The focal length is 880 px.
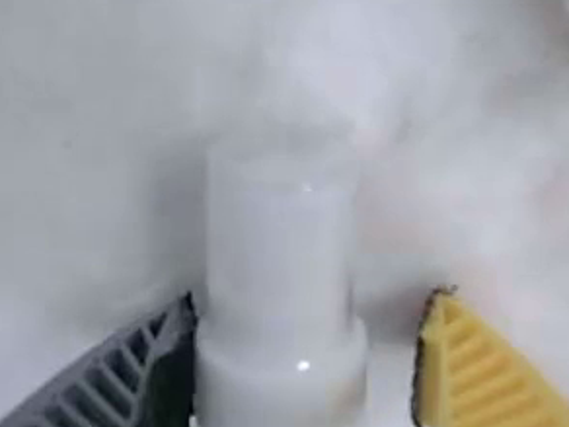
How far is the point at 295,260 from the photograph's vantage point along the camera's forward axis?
112 mm

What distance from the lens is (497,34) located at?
0.407ft

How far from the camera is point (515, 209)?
0.14 metres

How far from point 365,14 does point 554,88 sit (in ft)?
0.10

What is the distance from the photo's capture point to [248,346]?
0.378ft

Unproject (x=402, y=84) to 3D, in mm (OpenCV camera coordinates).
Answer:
(17, -19, 127)

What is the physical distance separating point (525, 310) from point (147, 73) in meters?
0.07

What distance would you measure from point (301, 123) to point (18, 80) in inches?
1.63

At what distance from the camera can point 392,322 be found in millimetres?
143

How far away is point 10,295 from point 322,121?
0.06 m

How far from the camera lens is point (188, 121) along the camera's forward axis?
12.9 centimetres

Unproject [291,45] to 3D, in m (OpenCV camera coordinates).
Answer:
(0.001, -0.024, 0.124)

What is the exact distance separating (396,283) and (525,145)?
1.15 inches

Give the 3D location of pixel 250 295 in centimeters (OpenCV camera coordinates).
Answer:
(-0.4, 1.1, 11.4)

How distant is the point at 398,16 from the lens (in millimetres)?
123

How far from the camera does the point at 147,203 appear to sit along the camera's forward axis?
0.13 m

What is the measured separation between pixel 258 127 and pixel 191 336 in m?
0.03

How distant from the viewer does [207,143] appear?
0.427ft
